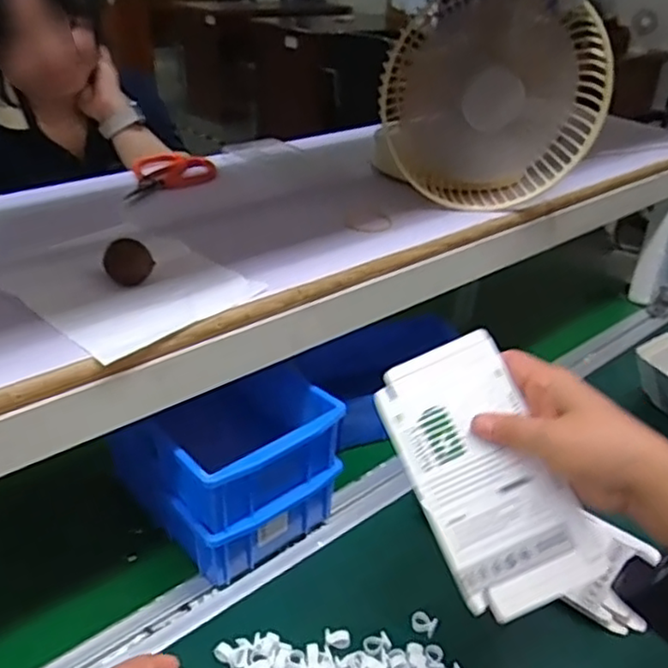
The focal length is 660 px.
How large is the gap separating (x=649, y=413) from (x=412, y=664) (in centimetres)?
49.8

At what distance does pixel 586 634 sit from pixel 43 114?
3.071 ft

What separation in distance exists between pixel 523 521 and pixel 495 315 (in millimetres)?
785

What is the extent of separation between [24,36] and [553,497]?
32.95 inches

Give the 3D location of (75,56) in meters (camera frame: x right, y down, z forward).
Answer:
(-0.349, -0.375, 0.910)

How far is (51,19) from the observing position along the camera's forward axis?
855 mm

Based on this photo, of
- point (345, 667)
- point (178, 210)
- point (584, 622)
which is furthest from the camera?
point (178, 210)

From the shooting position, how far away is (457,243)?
0.57m

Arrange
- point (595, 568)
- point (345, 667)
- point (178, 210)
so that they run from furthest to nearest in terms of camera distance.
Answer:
point (178, 210) > point (345, 667) > point (595, 568)

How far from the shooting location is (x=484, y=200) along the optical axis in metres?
0.63

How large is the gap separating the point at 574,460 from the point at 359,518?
23.5cm

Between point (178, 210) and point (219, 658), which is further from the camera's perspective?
point (178, 210)

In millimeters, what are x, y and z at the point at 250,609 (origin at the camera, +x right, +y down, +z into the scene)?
(-62, 207, 498)

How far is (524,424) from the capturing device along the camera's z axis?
0.41 m

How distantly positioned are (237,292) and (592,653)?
15.01 inches

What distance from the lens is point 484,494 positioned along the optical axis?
42.7cm

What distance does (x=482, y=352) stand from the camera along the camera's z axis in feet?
1.50

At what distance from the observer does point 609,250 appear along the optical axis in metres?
0.97

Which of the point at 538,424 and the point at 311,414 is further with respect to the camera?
the point at 311,414

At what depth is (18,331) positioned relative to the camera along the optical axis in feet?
1.36

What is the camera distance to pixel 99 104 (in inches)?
38.69

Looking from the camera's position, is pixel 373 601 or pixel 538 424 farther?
pixel 373 601

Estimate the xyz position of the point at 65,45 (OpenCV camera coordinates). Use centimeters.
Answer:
(-35.4, -38.1, 89.0)
